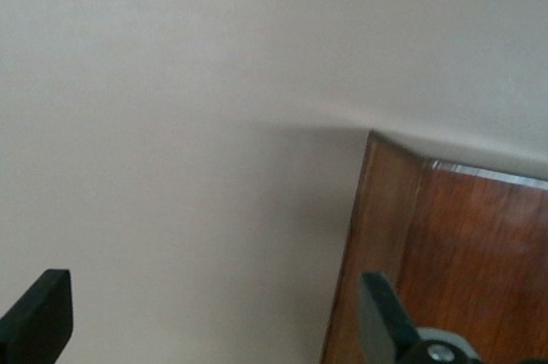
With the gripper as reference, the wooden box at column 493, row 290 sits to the right.
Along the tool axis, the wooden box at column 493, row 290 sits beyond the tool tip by 21.7 cm.
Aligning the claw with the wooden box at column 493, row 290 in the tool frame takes 21.0 cm to the right and 10.0 cm down.
